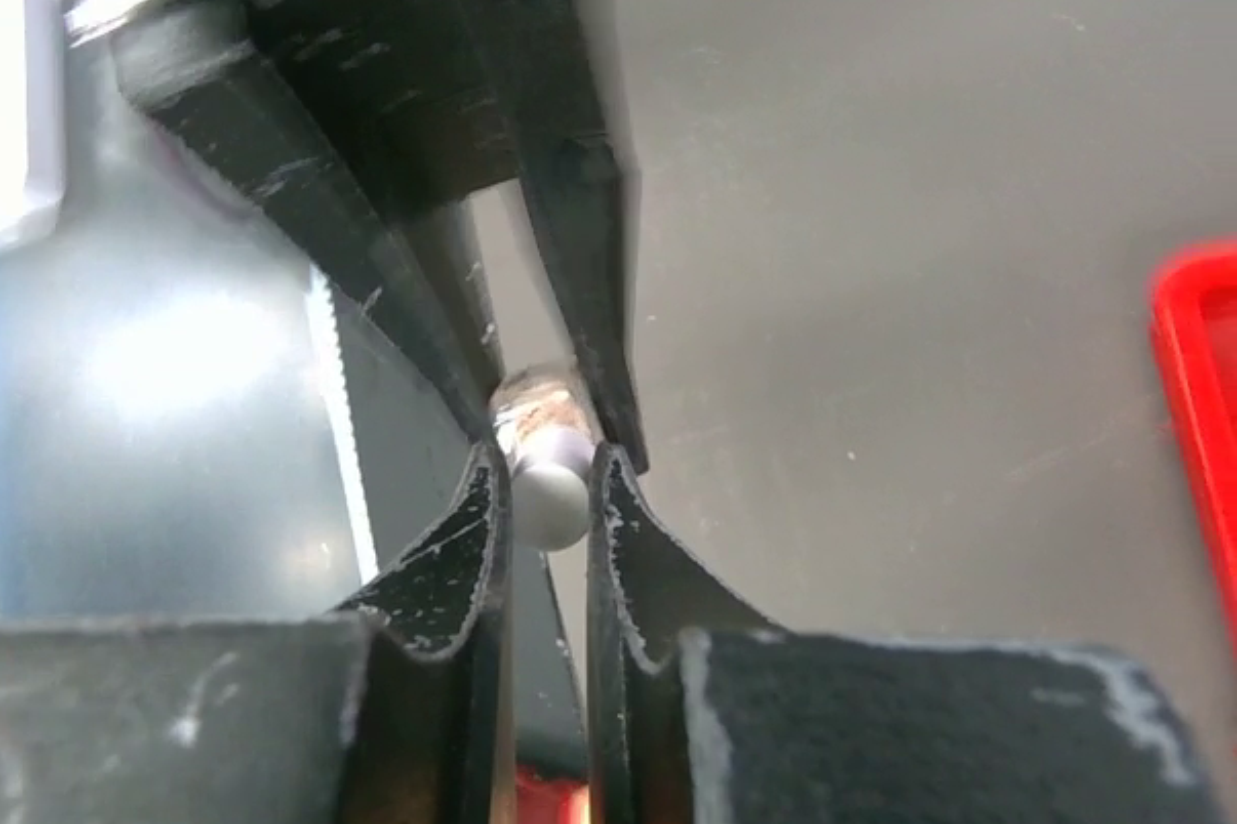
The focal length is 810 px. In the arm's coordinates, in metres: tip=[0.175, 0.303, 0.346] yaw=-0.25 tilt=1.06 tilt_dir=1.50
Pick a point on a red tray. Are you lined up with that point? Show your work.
Red tray: at (1192, 326)
Spot straight below the gripper: (740, 479)
Error right in the picture ~ 0.202 m
Error up in the picture ~ 0.063 m
Picture right, in the arm's axes = (cos(yaw), sin(yaw)) = (cos(-0.25), sin(-0.25)) = (0.969, -0.247)
Picture up, in the arm's axes = (-sin(yaw), cos(yaw)) = (0.247, 0.969)
Move = error right * picture right + error up * picture up = 0.202 * (0.969, -0.247) + 0.063 * (0.247, 0.969) = (0.211, 0.011) m
Target = tip + move = (0.175, 0.303) + (0.211, 0.011) = (0.386, 0.314) m
Distance to move = sqrt(0.211**2 + 0.011**2) = 0.211 m
Lined up (within 0.02 m)? 0.211 >= 0.02, so no
